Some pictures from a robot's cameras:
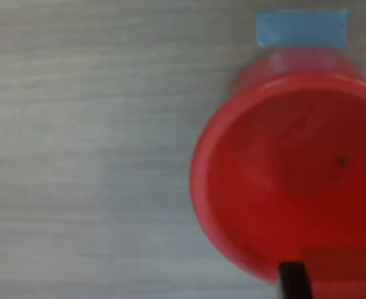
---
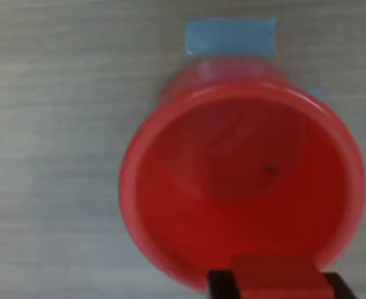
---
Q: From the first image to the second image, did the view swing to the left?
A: no
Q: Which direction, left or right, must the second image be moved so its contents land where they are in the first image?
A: right
